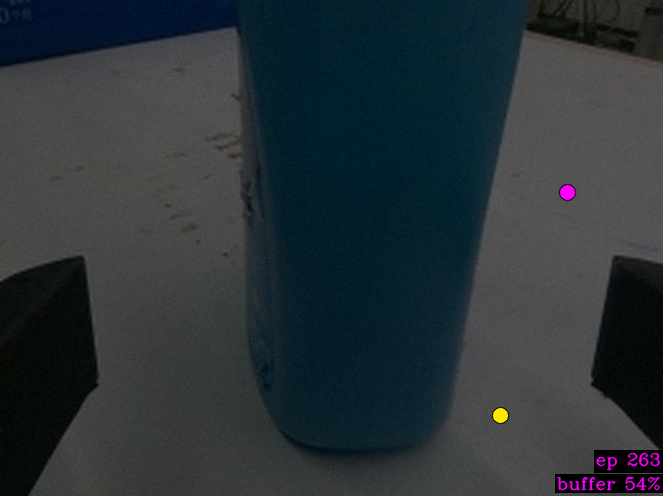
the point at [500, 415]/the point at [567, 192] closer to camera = the point at [500, 415]
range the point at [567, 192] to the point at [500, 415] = 5 inches
